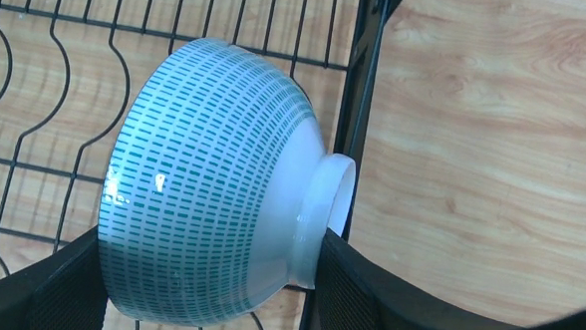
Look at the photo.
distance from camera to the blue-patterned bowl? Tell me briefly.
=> The z-distance from the camera to the blue-patterned bowl is 11.9 centimetres.
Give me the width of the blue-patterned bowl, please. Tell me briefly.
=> Side to side, the width of the blue-patterned bowl is about 6.7 centimetres.
